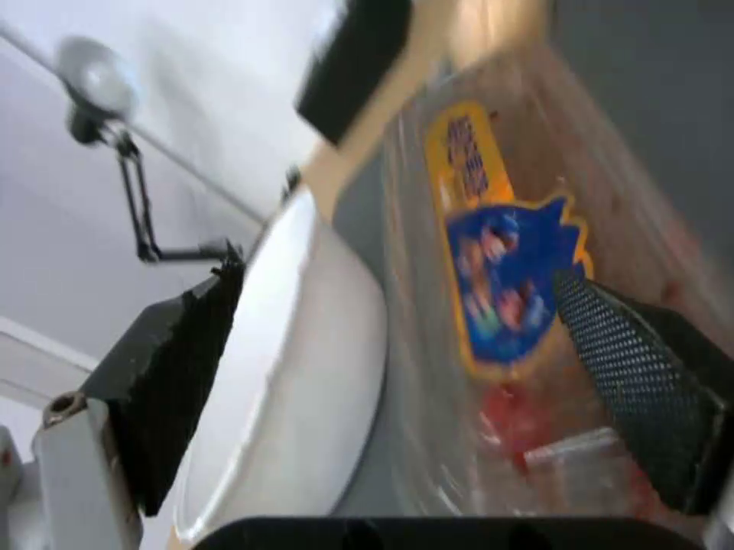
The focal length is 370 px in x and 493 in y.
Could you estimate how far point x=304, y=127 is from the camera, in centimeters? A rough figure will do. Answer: 83 centimeters
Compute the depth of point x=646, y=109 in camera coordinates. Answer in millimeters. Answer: 179 millimeters
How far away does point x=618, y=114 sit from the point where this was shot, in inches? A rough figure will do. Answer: 8 inches
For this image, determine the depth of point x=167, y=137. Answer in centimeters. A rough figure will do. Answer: 92 centimeters
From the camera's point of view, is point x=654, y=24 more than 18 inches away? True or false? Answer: False
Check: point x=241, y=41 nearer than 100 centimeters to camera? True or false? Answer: True
